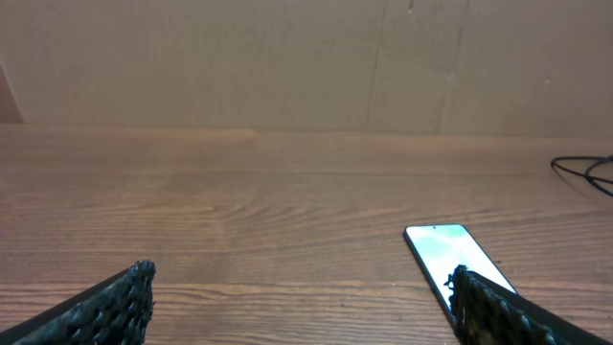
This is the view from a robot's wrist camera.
What is the projected distance from the fingertips to the phone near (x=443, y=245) along the approach direction?
20.0cm.
Compute the lateral displacement of the phone from the center of the fingertips.
Right by 15.0cm.
